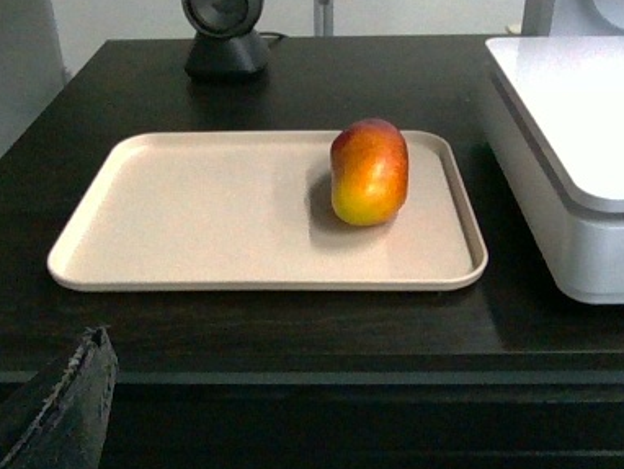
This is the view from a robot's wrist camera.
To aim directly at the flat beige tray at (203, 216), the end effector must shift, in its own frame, down.
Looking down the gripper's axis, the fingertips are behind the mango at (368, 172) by 34 centimeters.
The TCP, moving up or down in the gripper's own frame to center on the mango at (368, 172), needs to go 16 centimeters down.
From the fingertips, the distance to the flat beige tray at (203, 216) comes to 42 centimeters.
